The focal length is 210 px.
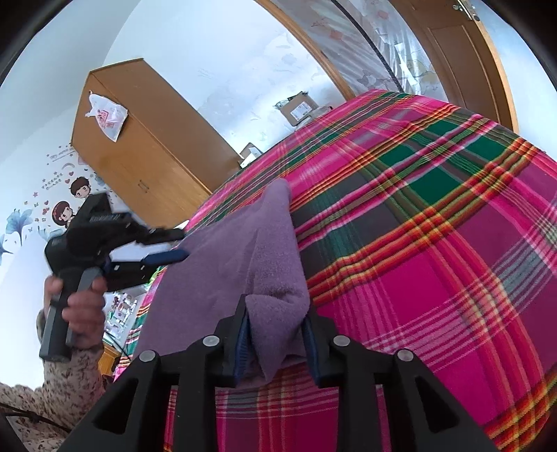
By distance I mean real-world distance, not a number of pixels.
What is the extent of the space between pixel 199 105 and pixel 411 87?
1686 mm

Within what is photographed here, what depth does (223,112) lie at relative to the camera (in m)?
1.376

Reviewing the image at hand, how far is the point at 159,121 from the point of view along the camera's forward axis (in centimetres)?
106.6

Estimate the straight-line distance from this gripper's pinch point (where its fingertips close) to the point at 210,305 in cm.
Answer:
9.0

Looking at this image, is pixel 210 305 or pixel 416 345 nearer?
pixel 416 345

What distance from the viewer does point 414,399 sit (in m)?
0.041

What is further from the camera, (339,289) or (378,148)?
(378,148)

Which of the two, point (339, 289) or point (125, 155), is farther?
point (125, 155)

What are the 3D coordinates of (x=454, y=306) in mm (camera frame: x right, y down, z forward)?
(97, 34, 83)

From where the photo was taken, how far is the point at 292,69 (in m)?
1.051

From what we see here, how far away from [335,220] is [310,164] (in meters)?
0.180

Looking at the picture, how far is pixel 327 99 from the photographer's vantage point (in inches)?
45.70

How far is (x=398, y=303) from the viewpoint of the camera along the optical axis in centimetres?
11.1

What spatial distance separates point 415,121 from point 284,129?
1.358 meters

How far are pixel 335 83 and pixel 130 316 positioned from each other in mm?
1965

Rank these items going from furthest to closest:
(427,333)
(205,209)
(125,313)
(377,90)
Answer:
(125,313), (205,209), (377,90), (427,333)

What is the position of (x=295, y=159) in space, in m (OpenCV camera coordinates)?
(0.039, -0.174, 0.416)

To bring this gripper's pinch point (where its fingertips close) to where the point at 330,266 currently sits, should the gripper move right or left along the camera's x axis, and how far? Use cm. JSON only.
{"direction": "right", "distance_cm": 4.3}

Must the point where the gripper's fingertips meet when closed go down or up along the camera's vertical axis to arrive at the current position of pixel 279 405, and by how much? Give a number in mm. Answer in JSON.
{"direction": "down", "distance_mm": 71}

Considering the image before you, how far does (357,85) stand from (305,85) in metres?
0.463

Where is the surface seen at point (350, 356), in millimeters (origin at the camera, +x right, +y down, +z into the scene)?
(27, 41, 67)

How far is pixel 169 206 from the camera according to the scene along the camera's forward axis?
1420 mm

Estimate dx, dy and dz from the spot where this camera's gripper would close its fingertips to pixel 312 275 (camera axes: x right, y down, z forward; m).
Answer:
(0.029, -0.010, 0.046)

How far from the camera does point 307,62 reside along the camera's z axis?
994mm

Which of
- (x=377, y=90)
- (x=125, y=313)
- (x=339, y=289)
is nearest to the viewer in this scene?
(x=339, y=289)

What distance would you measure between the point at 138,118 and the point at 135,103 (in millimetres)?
153

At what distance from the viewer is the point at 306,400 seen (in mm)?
105
